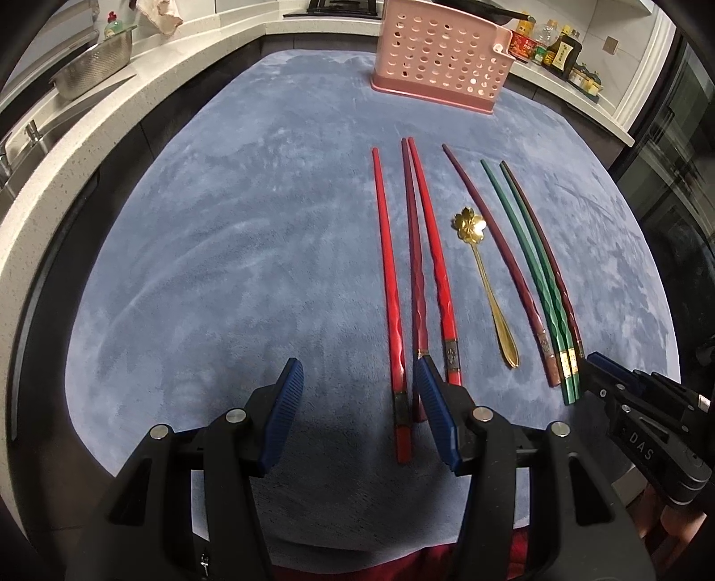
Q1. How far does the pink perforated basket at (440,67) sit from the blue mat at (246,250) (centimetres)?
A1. 32.6 centimetres.

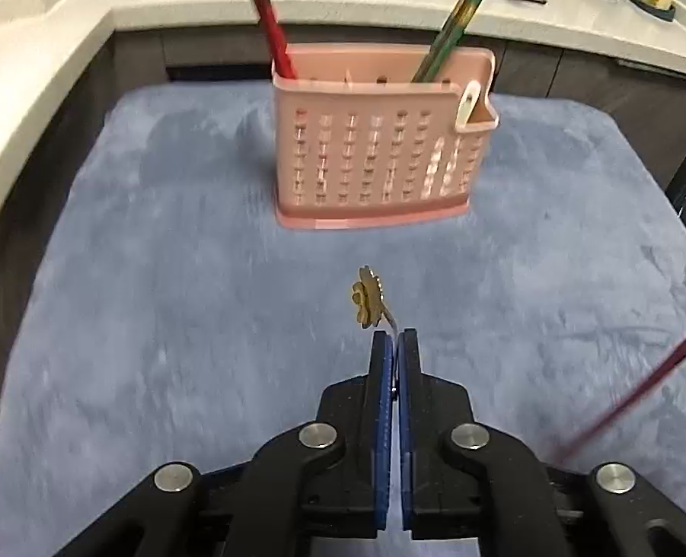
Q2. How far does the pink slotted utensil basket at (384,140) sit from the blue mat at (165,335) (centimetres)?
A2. 22.6 centimetres.

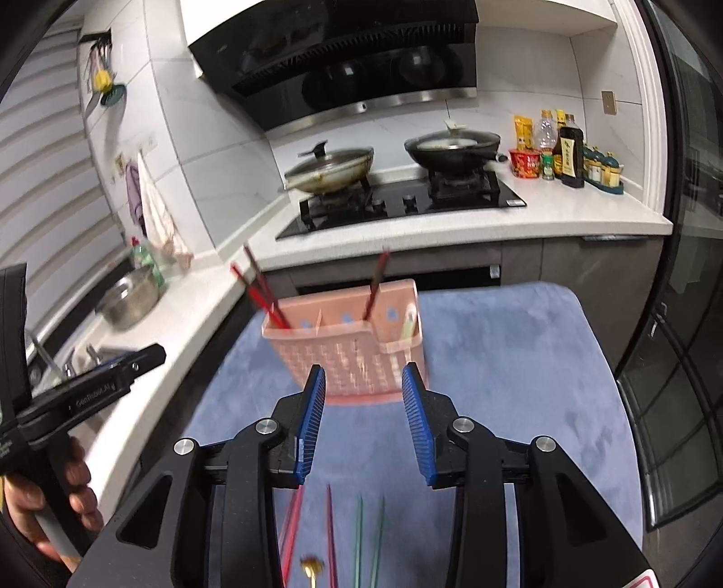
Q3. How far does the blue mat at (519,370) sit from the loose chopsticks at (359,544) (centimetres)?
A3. 30.9 centimetres.

